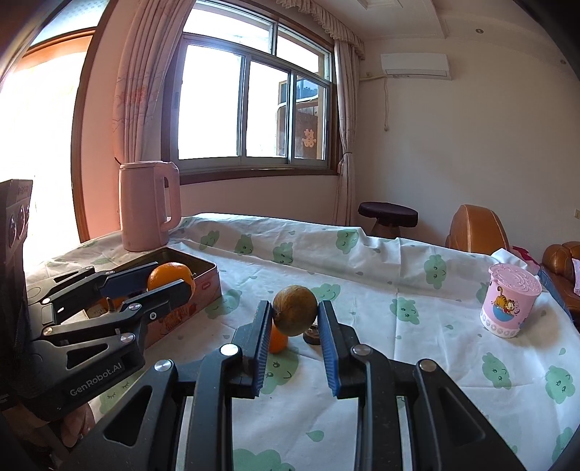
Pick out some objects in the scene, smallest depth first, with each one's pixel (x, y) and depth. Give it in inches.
small dark round object: [311, 336], 9.0 in
pink electric kettle: [145, 226], 17.6 in
black round stool: [389, 217], 72.5 in
pink curtain: [352, 210], 93.9 in

